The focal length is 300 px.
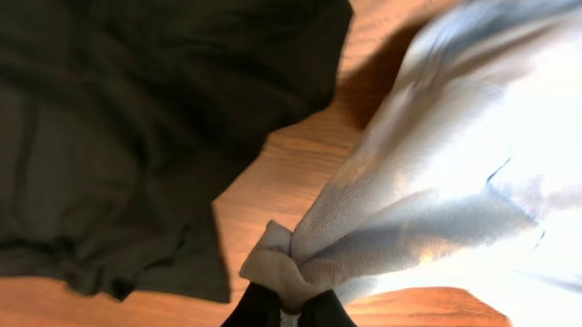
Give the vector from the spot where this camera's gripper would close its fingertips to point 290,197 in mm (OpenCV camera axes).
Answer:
(-1, -2, 190)

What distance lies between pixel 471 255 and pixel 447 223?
0.041 metres

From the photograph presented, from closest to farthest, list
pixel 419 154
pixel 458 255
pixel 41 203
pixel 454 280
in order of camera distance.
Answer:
pixel 419 154 → pixel 458 255 → pixel 454 280 → pixel 41 203

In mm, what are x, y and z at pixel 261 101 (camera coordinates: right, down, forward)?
(-24, -49, 232)

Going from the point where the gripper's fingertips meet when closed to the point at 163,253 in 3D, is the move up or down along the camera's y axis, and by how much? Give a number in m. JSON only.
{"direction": "down", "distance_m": 0.060}

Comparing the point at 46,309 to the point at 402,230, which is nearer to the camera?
the point at 402,230

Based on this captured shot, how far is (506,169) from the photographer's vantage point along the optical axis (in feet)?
0.798

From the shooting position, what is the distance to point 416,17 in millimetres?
225

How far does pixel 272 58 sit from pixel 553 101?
217mm

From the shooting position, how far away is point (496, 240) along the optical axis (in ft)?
0.824

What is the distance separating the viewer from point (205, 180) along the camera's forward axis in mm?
260

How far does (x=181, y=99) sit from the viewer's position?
235 mm

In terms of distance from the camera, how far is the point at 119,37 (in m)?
0.215

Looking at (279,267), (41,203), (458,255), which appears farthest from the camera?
(41,203)

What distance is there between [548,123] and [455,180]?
8.6 cm

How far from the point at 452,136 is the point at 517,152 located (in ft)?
0.235

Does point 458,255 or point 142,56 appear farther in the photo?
point 458,255

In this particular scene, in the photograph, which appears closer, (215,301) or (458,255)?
(458,255)

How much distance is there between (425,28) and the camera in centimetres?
22.0

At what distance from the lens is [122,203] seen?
0.913ft

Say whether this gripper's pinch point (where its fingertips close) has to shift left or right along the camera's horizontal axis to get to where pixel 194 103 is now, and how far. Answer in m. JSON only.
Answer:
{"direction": "left", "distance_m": 0.077}

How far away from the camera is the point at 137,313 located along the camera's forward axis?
1.165 ft

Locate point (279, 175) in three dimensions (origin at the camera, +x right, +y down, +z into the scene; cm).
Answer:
(-1.2, 1.1, 27.9)

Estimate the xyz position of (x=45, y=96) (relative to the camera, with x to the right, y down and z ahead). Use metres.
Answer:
(-0.201, -0.055, 0.238)

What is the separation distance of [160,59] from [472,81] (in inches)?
9.28

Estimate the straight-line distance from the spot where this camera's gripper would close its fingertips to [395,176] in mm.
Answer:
139

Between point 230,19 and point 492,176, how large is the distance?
24.1 centimetres
